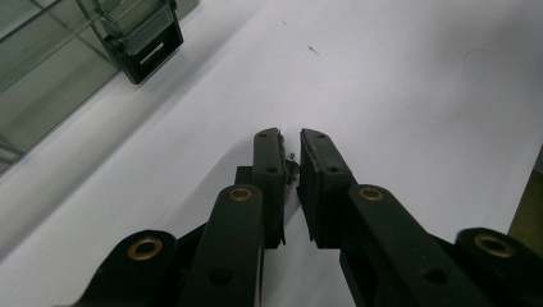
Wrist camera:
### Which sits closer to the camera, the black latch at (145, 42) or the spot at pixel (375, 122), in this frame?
the black latch at (145, 42)

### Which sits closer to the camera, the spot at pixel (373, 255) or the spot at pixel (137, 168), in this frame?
the spot at pixel (373, 255)

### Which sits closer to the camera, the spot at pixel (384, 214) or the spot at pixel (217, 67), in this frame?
the spot at pixel (384, 214)

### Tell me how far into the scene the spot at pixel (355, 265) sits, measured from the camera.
67 mm

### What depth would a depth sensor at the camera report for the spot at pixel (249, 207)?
65 mm

